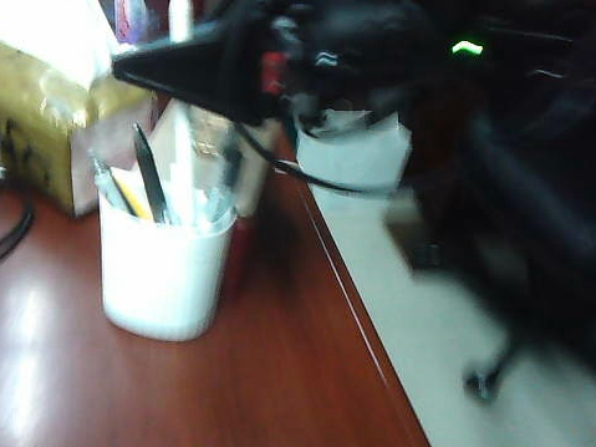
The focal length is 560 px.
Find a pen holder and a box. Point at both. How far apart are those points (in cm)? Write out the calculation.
Pen holder: at (161, 269), depth ≈ 37.3 cm
Box: at (30, 120), depth ≈ 44.7 cm
Gap in the image plane ≈ 16.6 cm
Depth gap = 44.7 - 37.3 = 7.4 cm
Distance = √(gap in the image plane² + depth gap²) = √(16.6² + 7.4²) = 18.2 cm
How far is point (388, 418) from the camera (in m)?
0.40
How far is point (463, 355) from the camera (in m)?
1.47
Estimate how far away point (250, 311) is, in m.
0.46
